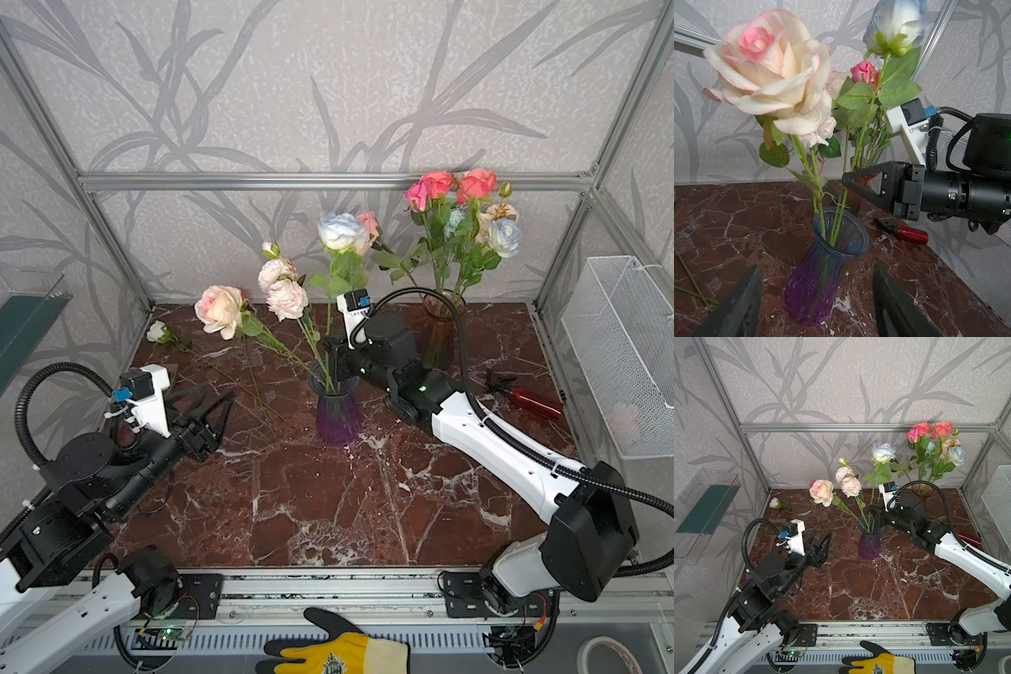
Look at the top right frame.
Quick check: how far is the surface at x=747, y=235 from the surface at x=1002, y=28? Around 99.8 cm
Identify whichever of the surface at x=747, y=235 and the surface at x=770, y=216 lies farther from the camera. The surface at x=770, y=216
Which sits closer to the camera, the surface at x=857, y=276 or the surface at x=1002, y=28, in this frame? The surface at x=857, y=276
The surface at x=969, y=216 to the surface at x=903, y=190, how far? Around 8.9 cm
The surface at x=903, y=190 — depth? Around 24.7 cm
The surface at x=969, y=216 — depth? Around 26.1 cm
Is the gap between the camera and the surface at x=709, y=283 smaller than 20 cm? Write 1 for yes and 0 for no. 0
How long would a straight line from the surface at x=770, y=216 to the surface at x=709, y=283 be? Around 23.1 cm
